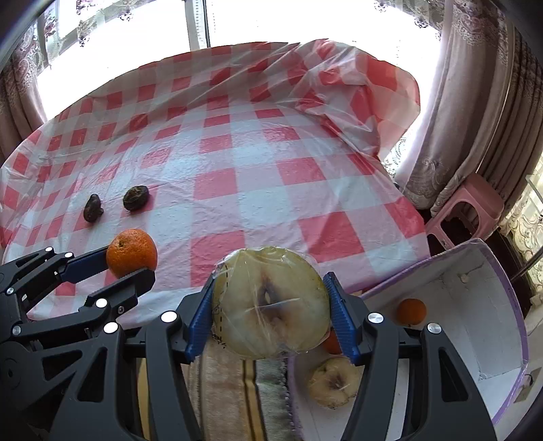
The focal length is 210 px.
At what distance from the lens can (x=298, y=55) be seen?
35.7cm

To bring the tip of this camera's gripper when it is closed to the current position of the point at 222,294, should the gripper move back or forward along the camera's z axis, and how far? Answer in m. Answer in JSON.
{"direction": "back", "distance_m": 0.031}

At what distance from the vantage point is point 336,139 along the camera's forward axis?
1.066 feet

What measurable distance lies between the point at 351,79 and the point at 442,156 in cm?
80.6

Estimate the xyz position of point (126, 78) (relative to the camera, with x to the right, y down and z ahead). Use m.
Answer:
(-0.427, -0.428, 0.381)

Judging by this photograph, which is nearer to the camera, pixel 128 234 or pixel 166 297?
pixel 128 234

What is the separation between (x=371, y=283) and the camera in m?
0.169

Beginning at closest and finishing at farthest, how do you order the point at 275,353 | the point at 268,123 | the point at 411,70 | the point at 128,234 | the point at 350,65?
the point at 275,353, the point at 128,234, the point at 350,65, the point at 268,123, the point at 411,70

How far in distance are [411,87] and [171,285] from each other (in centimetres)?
44.2

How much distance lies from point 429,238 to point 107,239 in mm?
1316

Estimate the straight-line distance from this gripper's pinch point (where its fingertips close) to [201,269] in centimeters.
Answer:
8.6

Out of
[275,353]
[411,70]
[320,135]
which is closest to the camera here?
[275,353]

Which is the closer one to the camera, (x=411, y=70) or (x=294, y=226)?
(x=294, y=226)

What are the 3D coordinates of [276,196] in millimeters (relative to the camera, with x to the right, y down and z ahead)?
(4, -32, 238)

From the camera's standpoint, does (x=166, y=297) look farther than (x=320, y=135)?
No

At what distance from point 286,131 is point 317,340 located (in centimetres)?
33.8

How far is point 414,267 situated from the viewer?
171 millimetres

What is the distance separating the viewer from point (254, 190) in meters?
0.247

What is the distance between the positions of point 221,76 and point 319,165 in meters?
0.403

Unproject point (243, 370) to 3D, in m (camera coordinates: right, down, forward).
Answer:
(-0.024, 0.117, 0.138)

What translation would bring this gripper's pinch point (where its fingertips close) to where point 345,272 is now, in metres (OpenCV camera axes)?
(0.064, 0.006, 0.048)

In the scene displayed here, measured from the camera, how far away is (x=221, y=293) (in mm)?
98

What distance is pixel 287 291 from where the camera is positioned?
100 millimetres

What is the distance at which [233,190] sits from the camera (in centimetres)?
24.8

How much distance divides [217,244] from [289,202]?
0.091m

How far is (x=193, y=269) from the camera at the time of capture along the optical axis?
18.3 centimetres

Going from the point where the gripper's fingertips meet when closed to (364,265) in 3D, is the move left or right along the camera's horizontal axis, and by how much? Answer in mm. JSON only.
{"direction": "right", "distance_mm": 84}
